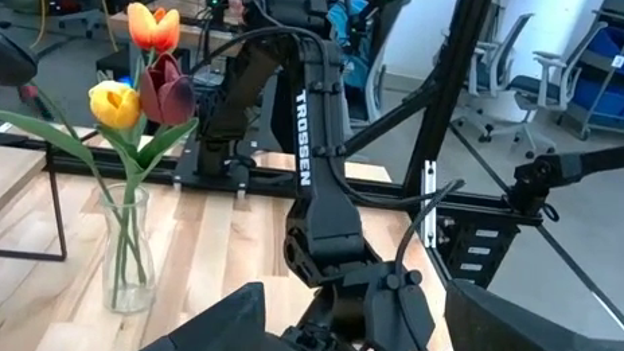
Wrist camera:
To crop this photo so the orange tulip at (153, 27) is cut out but the leaf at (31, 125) stays in, which side should be trimmed: left or right?
Right.
Of the two sideways gaps around the leaf, is the gap to the left border the smaller one?
Yes.
If you cut out the dark tulip at (2, 58) and the orange tulip at (153, 27) and pasted them in a row reversing their left-to-right order, which would be leftmost, the dark tulip at (2, 58) or the orange tulip at (153, 27)?
The orange tulip.
To bring the dark tulip at (2, 58) to the middle of the view, should the viewport pan left or right?
Left.
If someone viewed this photo upside down, would the leaf look higher than the orange tulip at (153, 27) to them?
Yes.
